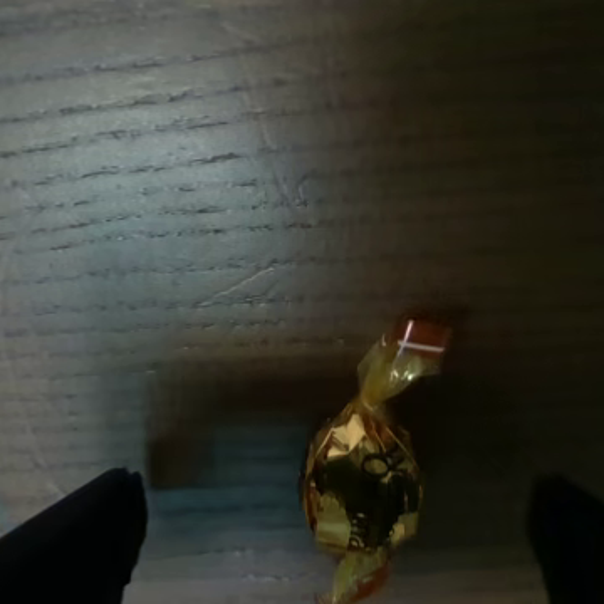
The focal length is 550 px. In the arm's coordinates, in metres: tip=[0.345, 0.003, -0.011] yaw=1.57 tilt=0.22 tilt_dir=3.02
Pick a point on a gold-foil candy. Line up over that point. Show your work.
Gold-foil candy: pixel (359, 479)
Spot straight below the gripper: (344, 475)
Error right in the image: about 0.003 m
Error up in the image: about 0.005 m
Image right, in the arm's axes = (cos(yaw), sin(yaw)) = (cos(1.57), sin(1.57)) = (0.001, 1.000)
Image up, in the arm's axes = (-sin(yaw), cos(yaw)) = (-1.000, 0.001)
Move = error right * image right + error up * image up = 0.003 * (0.001, 1.000) + 0.005 * (-1.000, 0.001) = (-0.005, 0.003) m
Goal = tip + move = (0.345, 0.003) + (-0.005, 0.003) = (0.340, 0.006) m
Distance to move = sqrt((-0.005)^2 + 0.003^2) = 0.006 m
Lined up before the move (within 0.02 m)? 0.006 < 0.02, so yes
